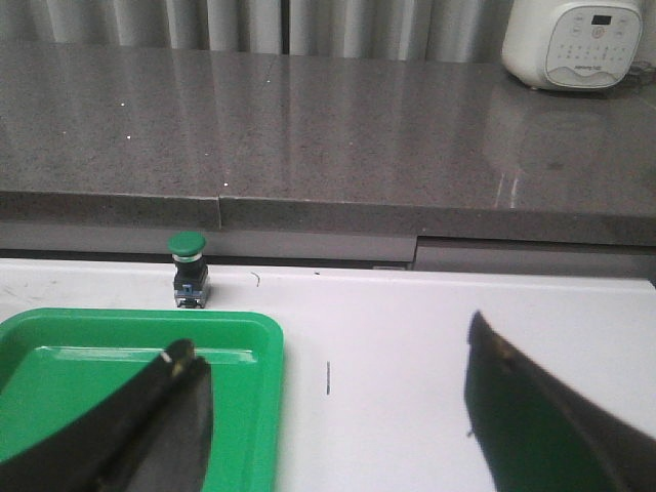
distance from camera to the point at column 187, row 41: 102 cm
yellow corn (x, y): No yellow corn in this image
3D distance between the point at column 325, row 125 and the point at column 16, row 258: 43 cm
